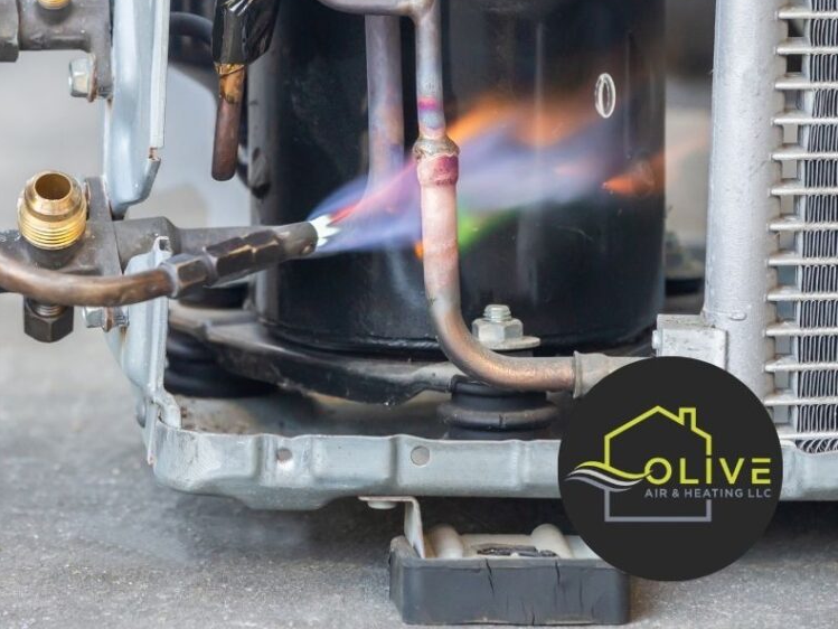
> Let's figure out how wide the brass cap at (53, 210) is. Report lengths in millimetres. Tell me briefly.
18 millimetres
